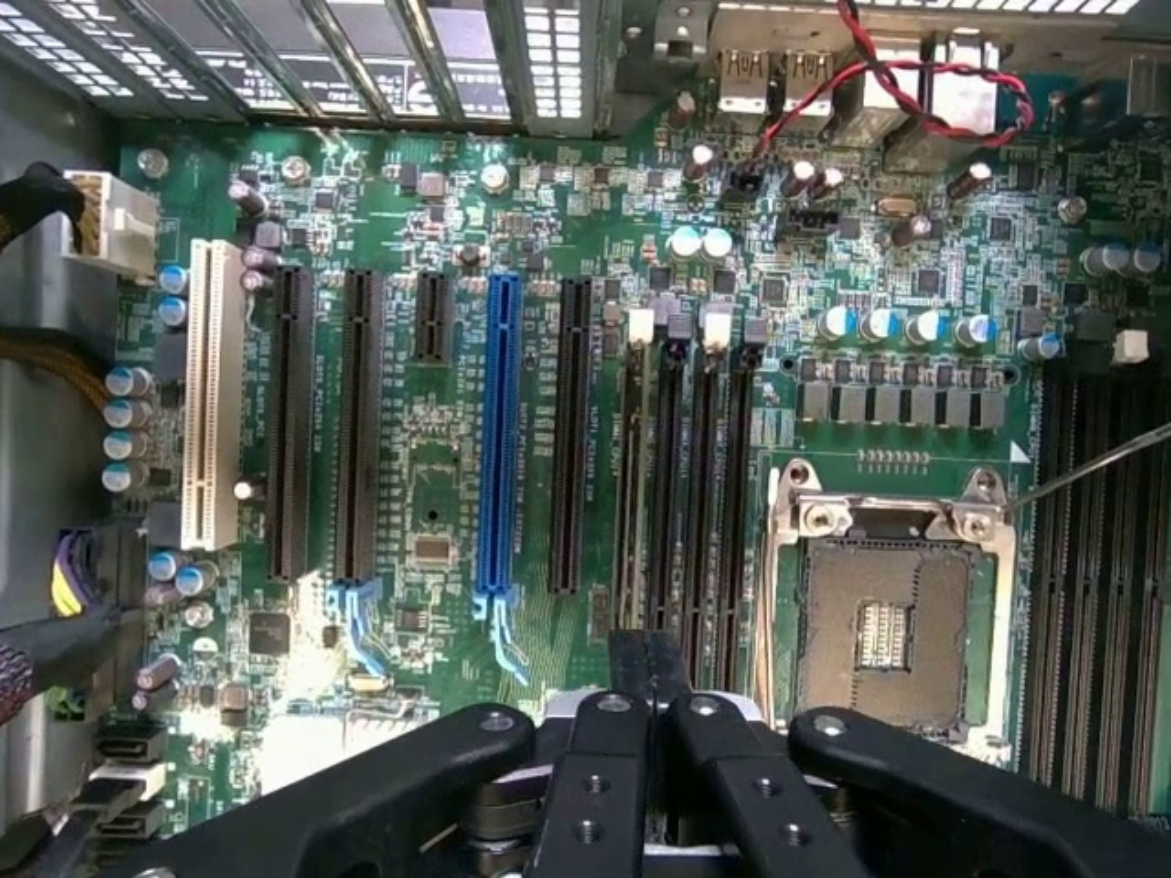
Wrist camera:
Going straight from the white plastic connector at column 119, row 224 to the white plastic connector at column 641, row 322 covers five inches.
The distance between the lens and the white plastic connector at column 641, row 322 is eight inches.
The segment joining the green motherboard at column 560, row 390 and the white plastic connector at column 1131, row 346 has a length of six inches.
